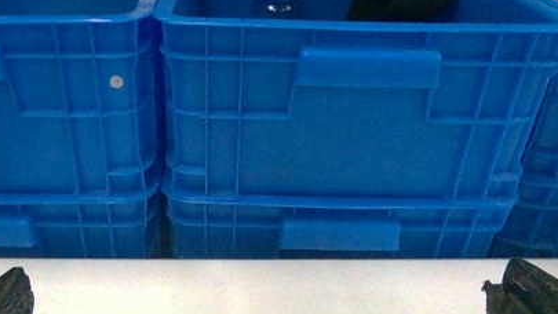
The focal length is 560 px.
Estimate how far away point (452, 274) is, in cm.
47.5
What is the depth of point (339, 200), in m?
0.479
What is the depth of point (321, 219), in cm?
48.6
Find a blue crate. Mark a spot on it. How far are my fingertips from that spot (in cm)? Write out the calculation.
Where the fingertips would meet: at (265, 288), depth ≈ 10.0 cm
Blue crate: at (313, 105), depth ≈ 43.4 cm
Forward = object depth − fingertip depth = 43.4 − 10.0 = 33.4 cm
Right of the fingertips ≈ 6.6 cm
Down from the fingertips ≈ -6.7 cm
Distance = √(forward² + right² + down²) = √(33.4² + 6.6² + (-6.7)²) = 34.7 cm
